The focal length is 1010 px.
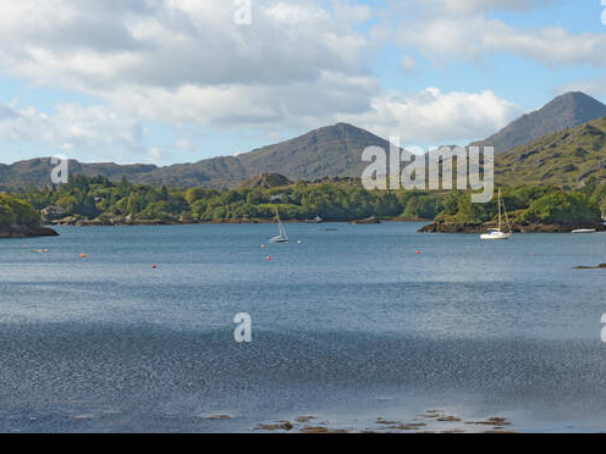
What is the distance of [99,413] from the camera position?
25019 millimetres

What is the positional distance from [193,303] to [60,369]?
29.1 metres

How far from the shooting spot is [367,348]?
1508 inches

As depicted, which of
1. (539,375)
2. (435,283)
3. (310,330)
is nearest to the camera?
(539,375)

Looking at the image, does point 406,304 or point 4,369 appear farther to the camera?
point 406,304

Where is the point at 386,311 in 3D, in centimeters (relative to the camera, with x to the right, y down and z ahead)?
(454, 457, 5436)

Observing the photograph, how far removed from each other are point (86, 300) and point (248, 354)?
1150 inches

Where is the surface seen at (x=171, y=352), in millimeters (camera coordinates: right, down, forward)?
(-4776, 4632, 38320)

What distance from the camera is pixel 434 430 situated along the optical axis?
67.4 ft

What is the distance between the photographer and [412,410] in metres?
24.2

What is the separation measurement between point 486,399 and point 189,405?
7.55 m

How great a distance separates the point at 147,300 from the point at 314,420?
140 feet

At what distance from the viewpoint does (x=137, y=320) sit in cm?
5155

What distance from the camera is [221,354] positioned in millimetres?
37360

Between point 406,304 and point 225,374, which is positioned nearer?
point 225,374

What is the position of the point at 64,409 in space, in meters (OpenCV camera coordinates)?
(-5.77, 4.47, 25.66)

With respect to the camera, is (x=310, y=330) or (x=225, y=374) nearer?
(x=225, y=374)

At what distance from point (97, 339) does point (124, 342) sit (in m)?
1.50

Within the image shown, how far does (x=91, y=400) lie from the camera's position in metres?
27.0

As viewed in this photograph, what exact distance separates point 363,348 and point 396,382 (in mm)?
8928

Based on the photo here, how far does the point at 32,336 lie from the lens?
145ft

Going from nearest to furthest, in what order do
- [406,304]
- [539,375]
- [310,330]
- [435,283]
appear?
1. [539,375]
2. [310,330]
3. [406,304]
4. [435,283]

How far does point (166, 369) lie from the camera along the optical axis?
33.6 metres
